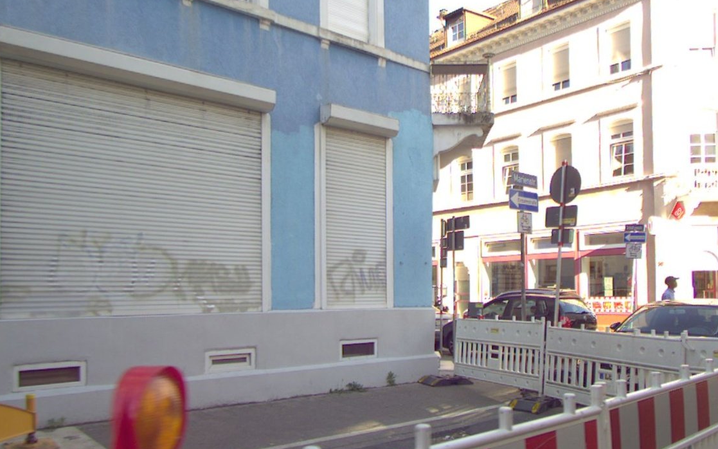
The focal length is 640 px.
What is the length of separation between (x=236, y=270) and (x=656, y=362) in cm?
518

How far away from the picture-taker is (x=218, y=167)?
828cm

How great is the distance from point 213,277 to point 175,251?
60 cm

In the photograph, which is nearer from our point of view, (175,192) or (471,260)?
(175,192)

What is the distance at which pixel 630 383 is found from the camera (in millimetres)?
7595

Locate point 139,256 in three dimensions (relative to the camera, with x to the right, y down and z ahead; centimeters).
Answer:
(-259, 37, 749)

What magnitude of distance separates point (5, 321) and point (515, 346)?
652 centimetres

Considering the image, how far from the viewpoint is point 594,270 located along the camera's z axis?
26.7m

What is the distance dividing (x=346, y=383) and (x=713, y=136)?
21413 mm

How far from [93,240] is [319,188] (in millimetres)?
3321

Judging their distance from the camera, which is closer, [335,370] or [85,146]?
[85,146]

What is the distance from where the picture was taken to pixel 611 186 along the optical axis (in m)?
22.6

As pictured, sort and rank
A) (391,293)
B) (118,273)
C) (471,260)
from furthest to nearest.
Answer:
(471,260)
(391,293)
(118,273)

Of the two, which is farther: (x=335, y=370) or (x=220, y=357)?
(x=335, y=370)

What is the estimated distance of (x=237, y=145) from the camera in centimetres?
847

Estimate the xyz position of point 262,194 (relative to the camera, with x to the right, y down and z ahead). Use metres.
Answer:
(-1.30, -0.38, 8.66)

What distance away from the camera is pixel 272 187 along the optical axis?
883cm

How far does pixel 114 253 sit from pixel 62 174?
3.26ft

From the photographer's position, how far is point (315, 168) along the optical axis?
368 inches

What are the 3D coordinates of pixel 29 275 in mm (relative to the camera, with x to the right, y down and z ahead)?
(-3486, 525, 6701)

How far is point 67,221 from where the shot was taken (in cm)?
700

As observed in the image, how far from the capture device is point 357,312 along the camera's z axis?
952 centimetres

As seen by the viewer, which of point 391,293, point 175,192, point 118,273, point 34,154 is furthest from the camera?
point 391,293
